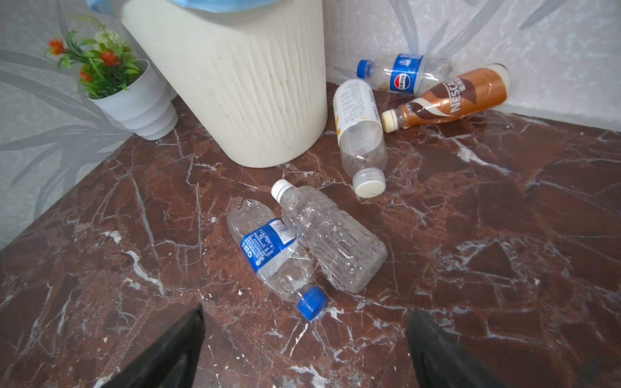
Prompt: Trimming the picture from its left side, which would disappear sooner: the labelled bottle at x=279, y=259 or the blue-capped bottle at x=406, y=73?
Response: the labelled bottle

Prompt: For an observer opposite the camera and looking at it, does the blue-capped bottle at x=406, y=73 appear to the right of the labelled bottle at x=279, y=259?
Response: no

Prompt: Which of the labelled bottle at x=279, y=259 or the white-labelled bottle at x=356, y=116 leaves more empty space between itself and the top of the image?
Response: the labelled bottle

